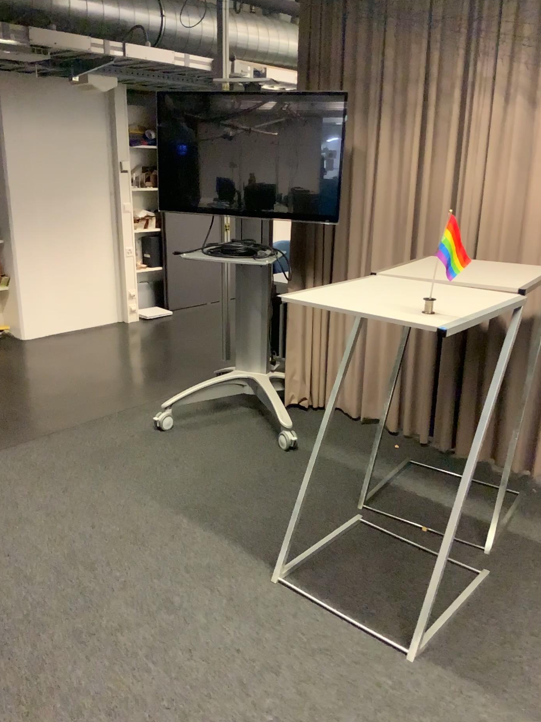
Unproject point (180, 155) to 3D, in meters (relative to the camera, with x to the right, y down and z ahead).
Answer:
(-0.51, -1.17, 3.54)

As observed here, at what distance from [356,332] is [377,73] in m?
1.40

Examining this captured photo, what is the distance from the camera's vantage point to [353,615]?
2.19 meters

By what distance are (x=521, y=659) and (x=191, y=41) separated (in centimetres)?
400

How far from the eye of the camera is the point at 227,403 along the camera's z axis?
4.05 meters

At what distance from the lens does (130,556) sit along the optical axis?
2.49 meters

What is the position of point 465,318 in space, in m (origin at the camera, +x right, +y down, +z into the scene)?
(0.58, -0.13, 1.86)

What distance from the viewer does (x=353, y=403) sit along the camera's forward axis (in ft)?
12.6

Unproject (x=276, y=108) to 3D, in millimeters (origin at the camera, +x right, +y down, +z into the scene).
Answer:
(36, -1336, 3295)

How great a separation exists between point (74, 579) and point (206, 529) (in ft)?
1.90

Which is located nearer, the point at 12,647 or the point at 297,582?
the point at 12,647

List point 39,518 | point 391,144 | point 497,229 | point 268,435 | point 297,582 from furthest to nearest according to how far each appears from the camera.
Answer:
point 268,435
point 391,144
point 497,229
point 39,518
point 297,582

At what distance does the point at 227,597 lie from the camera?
89.2 inches

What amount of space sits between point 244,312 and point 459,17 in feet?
6.31

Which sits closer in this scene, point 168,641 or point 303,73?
point 168,641

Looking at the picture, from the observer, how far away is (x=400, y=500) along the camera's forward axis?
2942 mm

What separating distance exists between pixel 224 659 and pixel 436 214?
2335 mm

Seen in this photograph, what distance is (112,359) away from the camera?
16.2 feet

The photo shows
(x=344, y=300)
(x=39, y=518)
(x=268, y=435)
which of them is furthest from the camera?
(x=268, y=435)

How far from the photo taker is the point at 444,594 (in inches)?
90.4

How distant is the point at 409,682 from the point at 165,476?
5.20 ft

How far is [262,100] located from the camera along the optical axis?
10.9 feet

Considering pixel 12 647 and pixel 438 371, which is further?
pixel 438 371
